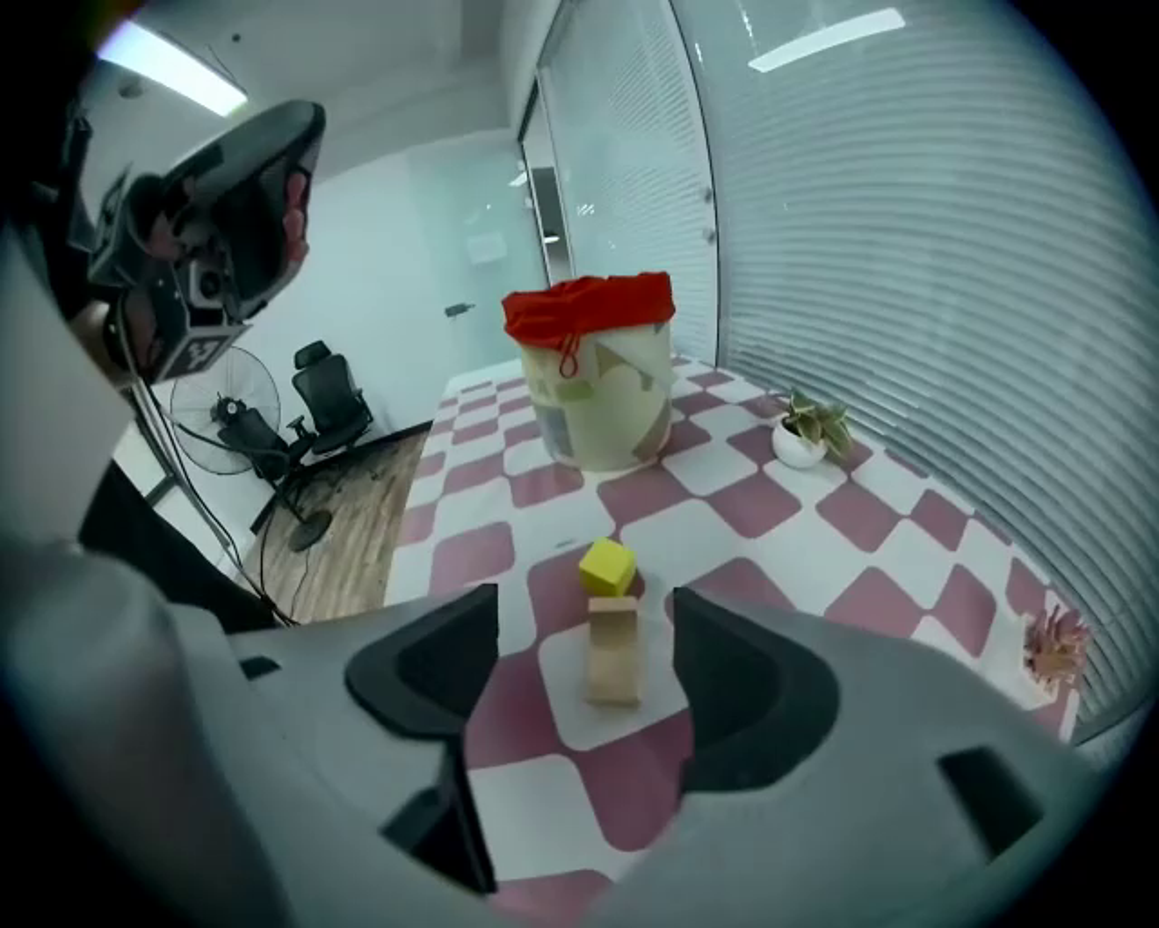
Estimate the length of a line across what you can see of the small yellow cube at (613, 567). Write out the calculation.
True size ≈ 4.0 cm
Opposite edges: (578, 567), (636, 567)
Size in pixels = 636 - 578 = 58 px
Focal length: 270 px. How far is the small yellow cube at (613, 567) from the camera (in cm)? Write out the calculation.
Distance = focal length × true size / size in pixels = 270 × 4.0 / 58 = 18.6 cm
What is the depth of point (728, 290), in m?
0.532
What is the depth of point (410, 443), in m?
2.385
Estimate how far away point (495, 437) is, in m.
0.420
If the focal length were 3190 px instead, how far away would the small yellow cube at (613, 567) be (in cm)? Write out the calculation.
Distance = focal length × true size / size in pixels = 3190 × 4.0 / 58 = 220.0 cm
